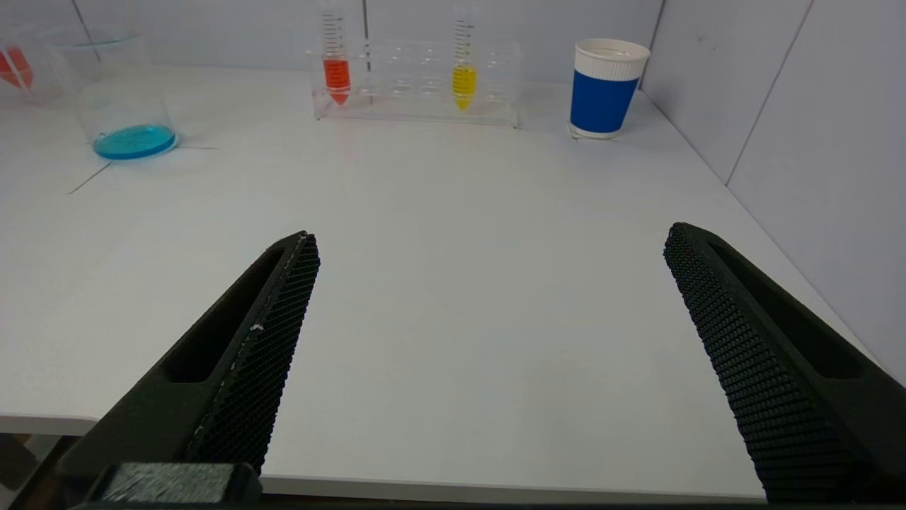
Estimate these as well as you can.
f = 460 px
Does moving the cup a short way to the left in the image take it farther from the test tube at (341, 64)?
no

If the image is given a quarter turn counterclockwise, would the cup end up above or below the test tube?
above

